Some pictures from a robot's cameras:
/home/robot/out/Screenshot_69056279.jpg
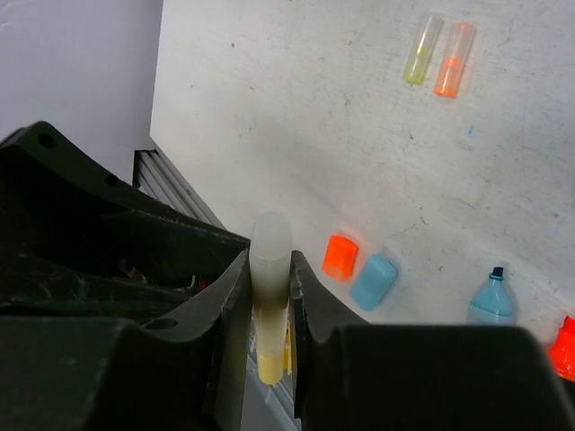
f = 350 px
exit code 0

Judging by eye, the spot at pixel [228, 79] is 42.2 cm from the camera.
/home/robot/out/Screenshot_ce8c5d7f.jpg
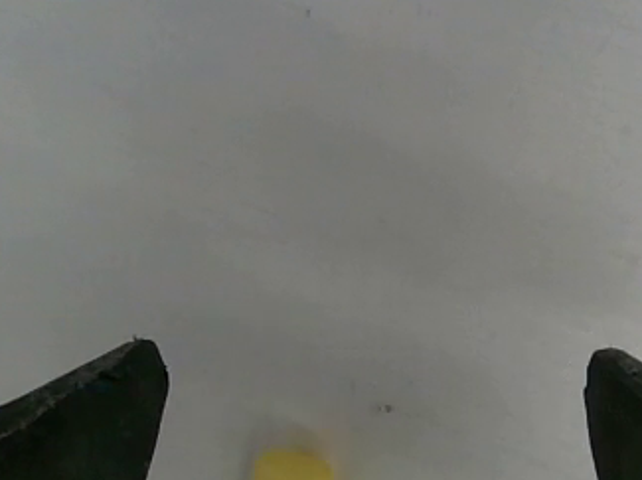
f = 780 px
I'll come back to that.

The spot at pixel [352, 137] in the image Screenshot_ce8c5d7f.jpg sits 21.1 cm from the camera.
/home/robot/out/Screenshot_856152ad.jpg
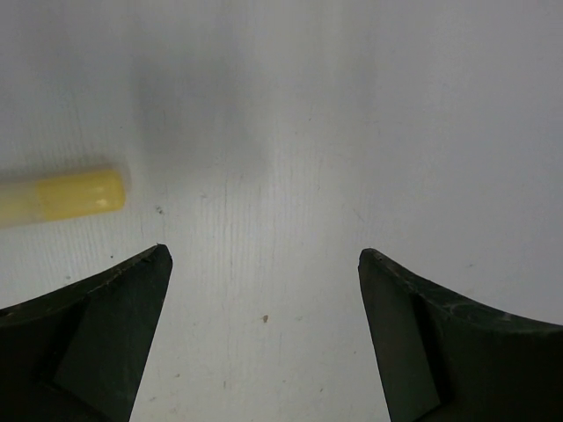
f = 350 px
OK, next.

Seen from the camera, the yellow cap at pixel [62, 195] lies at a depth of 18.2 cm.
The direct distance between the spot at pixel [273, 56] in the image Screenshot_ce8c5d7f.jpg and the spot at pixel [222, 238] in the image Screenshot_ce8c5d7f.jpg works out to 5.3 cm.
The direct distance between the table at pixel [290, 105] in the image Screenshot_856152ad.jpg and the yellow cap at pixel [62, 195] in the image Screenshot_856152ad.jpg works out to 14.2 cm.
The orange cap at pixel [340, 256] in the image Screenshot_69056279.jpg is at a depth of 28.2 cm.
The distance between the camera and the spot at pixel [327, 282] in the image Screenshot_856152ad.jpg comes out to 27.8 cm.
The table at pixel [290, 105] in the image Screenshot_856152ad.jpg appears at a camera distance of 22.1 cm.
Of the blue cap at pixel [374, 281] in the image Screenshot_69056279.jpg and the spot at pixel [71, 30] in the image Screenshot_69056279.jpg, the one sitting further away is the spot at pixel [71, 30] in the image Screenshot_69056279.jpg.
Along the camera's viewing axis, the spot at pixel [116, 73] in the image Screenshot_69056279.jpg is 61.0 cm out.
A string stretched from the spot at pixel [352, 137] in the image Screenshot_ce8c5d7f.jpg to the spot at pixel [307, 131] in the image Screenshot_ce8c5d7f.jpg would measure 1.3 cm.
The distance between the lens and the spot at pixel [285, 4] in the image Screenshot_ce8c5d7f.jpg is 20.8 cm.
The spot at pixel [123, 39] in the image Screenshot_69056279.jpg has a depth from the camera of 58.9 cm.
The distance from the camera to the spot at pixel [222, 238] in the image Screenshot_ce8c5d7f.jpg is 22.6 cm.
